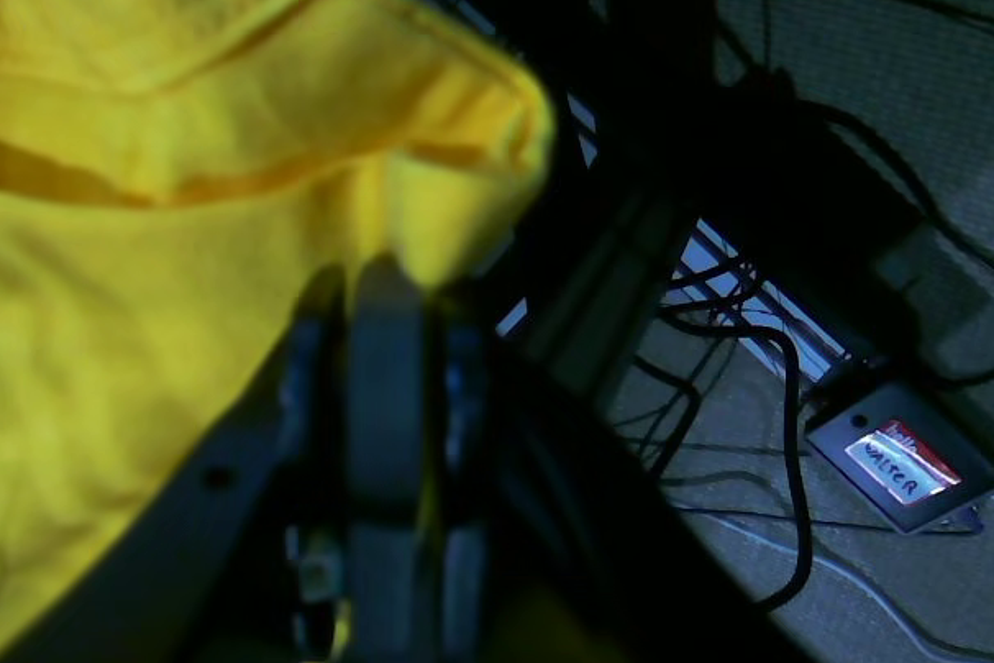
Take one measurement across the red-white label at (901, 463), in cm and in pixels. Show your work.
Physical span ≈ 7.0 cm
Edges: (868, 433), (935, 495)
Span in pixels = √((935 − 868)² + (495 − 433)²) = 91 px
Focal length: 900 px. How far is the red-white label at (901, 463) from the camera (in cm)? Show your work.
Depth = focal length × physical span ÷ span in pixels = 900 × 7.0 ÷ 91 = 69.2 cm
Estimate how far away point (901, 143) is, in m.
0.597
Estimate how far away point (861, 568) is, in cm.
75.6
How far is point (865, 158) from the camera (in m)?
0.608
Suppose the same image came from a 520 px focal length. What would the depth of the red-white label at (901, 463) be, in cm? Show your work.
Depth = focal length × physical span ÷ span in pixels = 520 × 7.0 ÷ 91 = 40.0 cm
